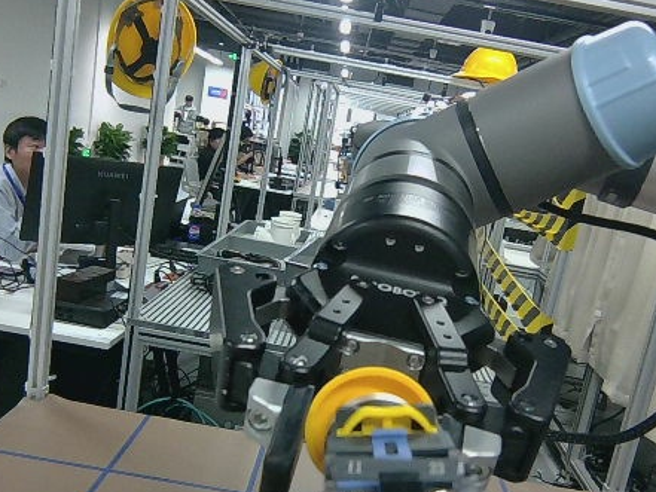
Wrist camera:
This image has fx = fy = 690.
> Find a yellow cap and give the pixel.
(366,400)
